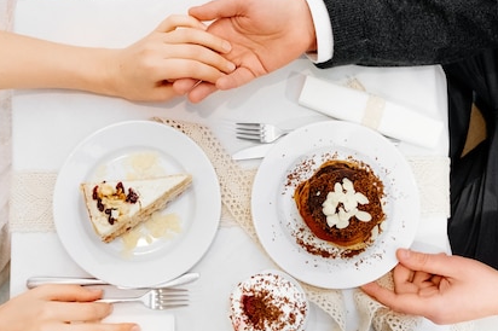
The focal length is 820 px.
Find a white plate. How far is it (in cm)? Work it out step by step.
Location: (119, 166)
Opposite edges: (134, 285), (142, 121)
Apparent size = √((142 − 134)² + (285 − 121)²) = 164 px
Real size ≈ 20.3 cm
Depth = focal length × real size ÷ apparent size = 820 × 20.3 ÷ 164 = 101.5 cm
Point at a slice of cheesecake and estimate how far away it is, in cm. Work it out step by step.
Location: (128, 202)
Opposite edges: (88, 215), (190, 181)
Apparent size = √((190 − 88)² + (215 − 181)²) = 108 px
Real size ≈ 13.1 cm
Depth = focal length × real size ÷ apparent size = 820 × 13.1 ÷ 108 = 99.5 cm
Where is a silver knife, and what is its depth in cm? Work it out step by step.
Location: (98, 282)
Opposite edges: (25, 283), (198, 278)
Apparent size = √((198 − 25)² + (283 − 278)²) = 173 px
Real size ≈ 21.2 cm
Depth = focal length × real size ÷ apparent size = 820 × 21.2 ÷ 173 = 100.5 cm
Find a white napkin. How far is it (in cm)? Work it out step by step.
Location: (370, 111)
Opposite edges: (302, 88), (439, 135)
Apparent size = √((439 − 302)² + (135 − 88)²) = 145 px
Real size ≈ 17.9 cm
Depth = focal length × real size ÷ apparent size = 820 × 17.9 ÷ 145 = 101.2 cm
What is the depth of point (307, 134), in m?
1.012
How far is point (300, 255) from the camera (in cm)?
100.0
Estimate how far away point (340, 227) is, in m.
0.971
